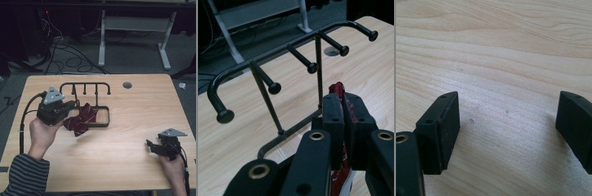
Which one is less deep in the scene, the spot at <226, 99> or the spot at <359, 131>? -> The spot at <359, 131>.
I need to know: is the spot at <307, 78> nearer the camera than the spot at <307, 143> is? -> No.
Give me the range from the camera to the spot at <290, 26>. -> 198.3 cm.
